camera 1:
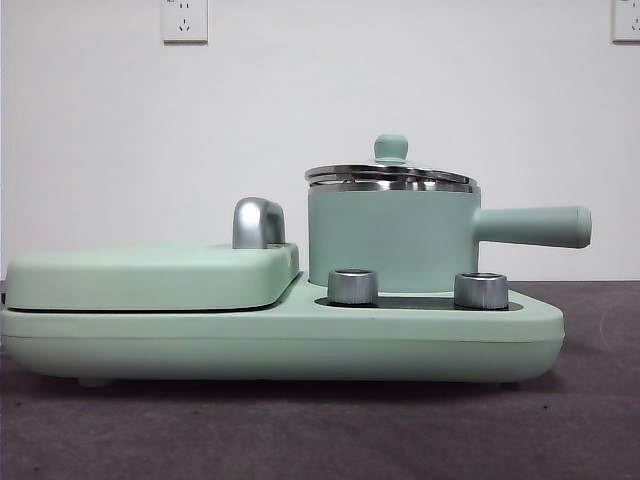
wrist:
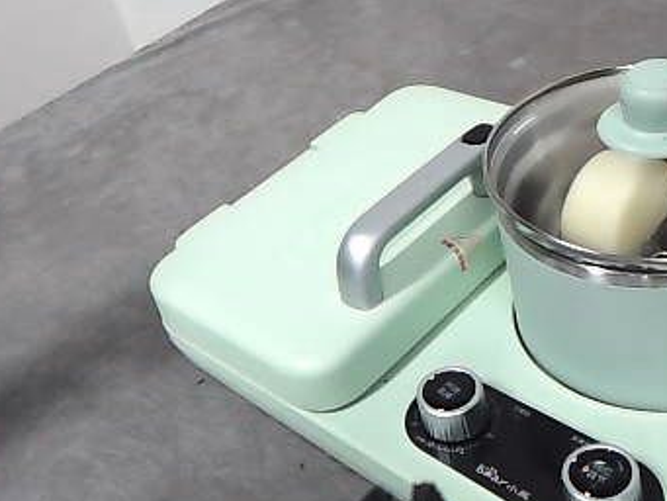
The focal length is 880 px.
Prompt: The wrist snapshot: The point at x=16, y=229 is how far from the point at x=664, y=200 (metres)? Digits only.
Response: 0.55

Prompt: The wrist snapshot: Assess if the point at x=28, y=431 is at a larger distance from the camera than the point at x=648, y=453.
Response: yes

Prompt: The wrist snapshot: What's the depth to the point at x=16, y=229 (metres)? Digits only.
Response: 0.78

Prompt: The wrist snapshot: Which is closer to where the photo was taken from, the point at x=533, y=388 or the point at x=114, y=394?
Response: point at x=533, y=388

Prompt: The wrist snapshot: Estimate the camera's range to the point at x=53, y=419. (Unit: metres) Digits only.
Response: 0.58

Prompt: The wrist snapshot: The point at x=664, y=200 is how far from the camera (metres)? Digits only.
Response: 0.43

